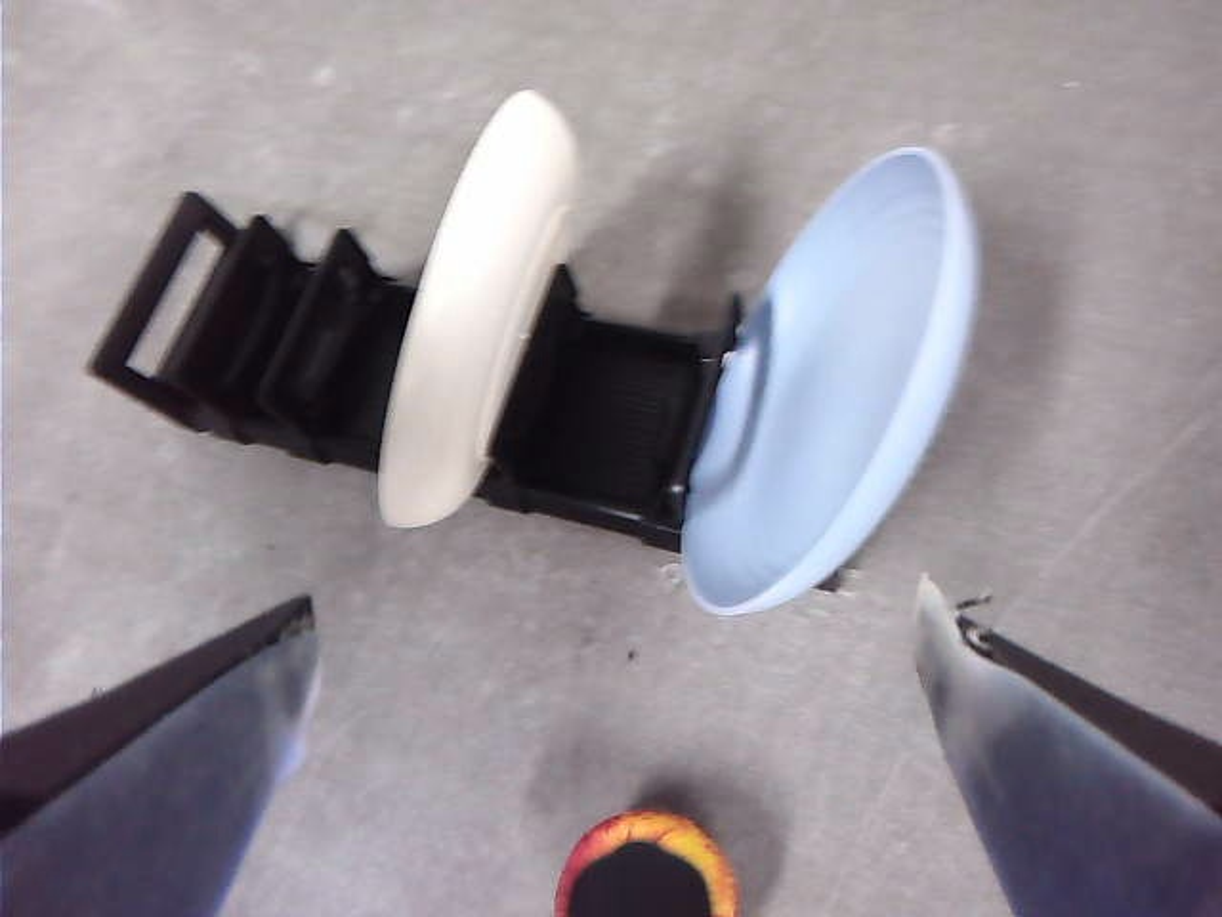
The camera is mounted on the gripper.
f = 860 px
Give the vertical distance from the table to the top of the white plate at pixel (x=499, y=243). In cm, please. It reaches 18.6 cm.
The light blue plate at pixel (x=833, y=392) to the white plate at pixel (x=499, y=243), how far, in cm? Straight line: 15.4 cm.
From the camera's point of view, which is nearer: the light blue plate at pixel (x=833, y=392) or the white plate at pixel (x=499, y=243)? The white plate sits closer.
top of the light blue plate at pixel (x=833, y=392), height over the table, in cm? Its top is 18.0 cm up.
